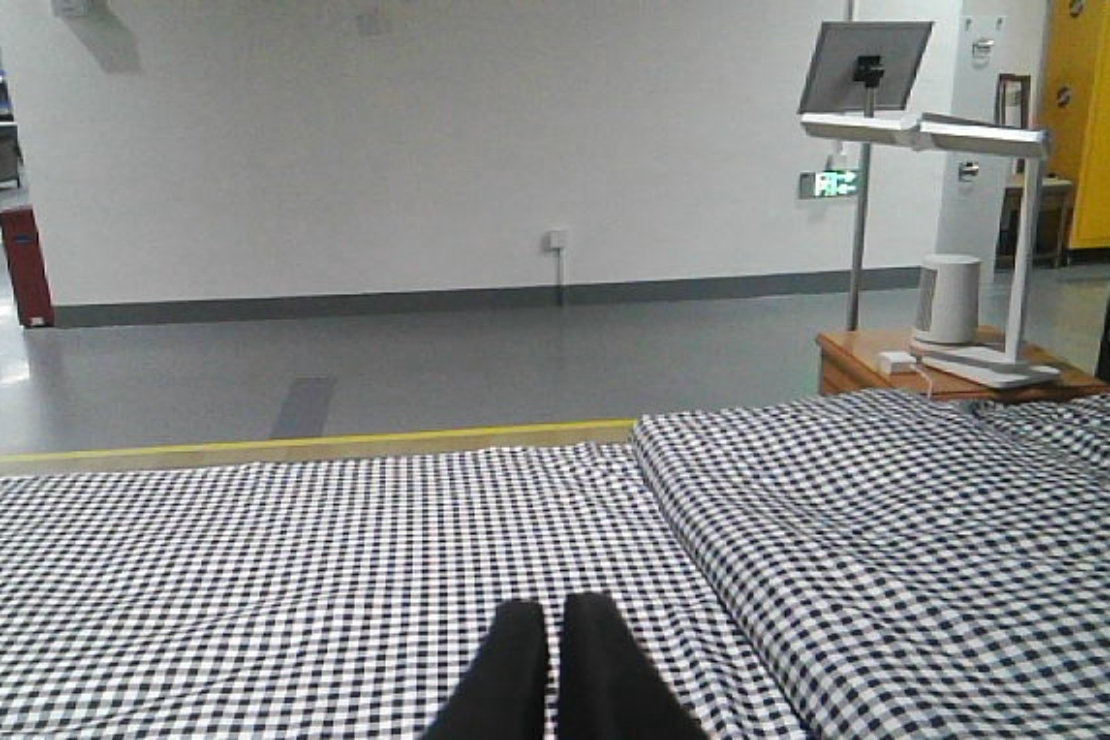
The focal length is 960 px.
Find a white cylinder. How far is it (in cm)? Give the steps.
Location: (948, 318)
Opposite edges: (944, 344), (948, 255)
Span in pixels = sqrt((948 - 944)**2 + (344 - 255)**2) = 89 px
Physical span ~ 18.1 cm
Distance = focal length * physical span / span in pixels = 960 * 18.1 / 89 = 195.2 cm
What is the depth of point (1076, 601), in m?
0.878
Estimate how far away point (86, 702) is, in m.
0.914
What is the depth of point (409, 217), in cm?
455.4
